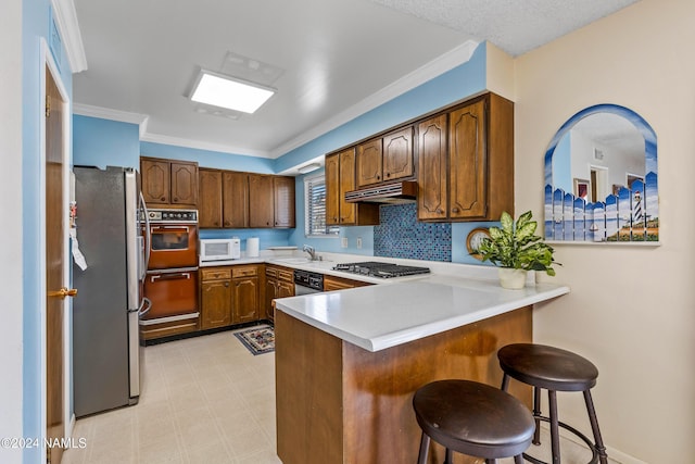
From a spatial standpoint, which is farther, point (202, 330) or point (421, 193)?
point (202, 330)

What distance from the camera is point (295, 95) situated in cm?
299

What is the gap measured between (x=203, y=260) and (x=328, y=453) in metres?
3.33

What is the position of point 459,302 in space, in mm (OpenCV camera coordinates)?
(583, 366, 1651)

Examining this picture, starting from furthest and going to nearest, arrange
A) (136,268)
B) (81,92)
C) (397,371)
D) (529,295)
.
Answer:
(81,92), (136,268), (529,295), (397,371)

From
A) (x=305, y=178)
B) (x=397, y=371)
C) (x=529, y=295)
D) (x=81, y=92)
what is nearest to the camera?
(x=397, y=371)

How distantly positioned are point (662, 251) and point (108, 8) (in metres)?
3.31

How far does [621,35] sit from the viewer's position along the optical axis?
181cm

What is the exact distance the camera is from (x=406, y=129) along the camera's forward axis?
272 centimetres

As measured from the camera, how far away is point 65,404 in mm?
1934

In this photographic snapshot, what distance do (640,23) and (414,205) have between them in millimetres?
1879

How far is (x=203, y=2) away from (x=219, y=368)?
2.89 m

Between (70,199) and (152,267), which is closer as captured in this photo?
(70,199)

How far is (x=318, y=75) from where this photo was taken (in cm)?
261

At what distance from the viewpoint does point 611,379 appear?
185cm

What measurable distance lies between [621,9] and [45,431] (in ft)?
11.7

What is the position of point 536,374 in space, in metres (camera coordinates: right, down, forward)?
(0.86, 0.65, 1.45)

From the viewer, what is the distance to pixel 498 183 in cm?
222

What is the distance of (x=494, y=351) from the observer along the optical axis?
6.17 feet

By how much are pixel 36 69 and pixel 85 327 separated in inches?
69.0

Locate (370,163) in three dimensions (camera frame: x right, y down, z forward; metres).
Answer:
(0.23, -0.66, 3.09)

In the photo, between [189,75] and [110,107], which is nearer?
[189,75]

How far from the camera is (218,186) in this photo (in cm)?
448
